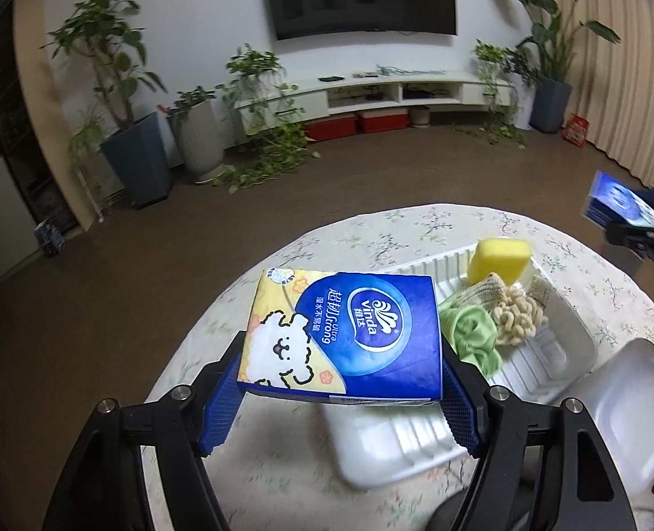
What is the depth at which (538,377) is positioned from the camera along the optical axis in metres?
0.198

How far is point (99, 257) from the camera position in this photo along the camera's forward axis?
49.26 inches

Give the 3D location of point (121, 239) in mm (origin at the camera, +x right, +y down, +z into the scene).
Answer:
(-1199, -147, 1319)

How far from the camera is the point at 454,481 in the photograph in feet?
0.514

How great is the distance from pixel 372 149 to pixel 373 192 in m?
0.482

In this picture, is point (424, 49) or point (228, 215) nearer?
point (228, 215)

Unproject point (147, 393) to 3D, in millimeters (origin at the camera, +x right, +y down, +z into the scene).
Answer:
(-587, 414, 711)

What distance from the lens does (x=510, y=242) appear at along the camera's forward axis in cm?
23.7

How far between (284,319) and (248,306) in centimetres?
22.2

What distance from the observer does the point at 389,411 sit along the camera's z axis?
0.689ft

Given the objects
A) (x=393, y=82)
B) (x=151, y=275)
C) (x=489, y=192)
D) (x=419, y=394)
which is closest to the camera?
(x=419, y=394)

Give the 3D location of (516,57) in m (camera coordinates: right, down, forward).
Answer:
(1.473, -1.652, 1.365)

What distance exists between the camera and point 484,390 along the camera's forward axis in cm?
7.1

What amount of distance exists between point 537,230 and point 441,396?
0.387 m

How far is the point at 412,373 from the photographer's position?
84 mm

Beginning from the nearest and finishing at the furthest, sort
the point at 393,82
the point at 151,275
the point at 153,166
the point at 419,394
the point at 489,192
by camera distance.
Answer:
the point at 419,394 → the point at 151,275 → the point at 489,192 → the point at 153,166 → the point at 393,82

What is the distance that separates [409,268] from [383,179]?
113.8cm

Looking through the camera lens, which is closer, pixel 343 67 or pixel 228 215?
pixel 228 215

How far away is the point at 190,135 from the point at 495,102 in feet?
6.755

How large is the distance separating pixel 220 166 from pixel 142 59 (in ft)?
2.982

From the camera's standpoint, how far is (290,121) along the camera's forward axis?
1.430 metres

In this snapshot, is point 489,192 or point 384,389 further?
point 489,192

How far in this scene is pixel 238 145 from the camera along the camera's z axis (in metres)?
1.652
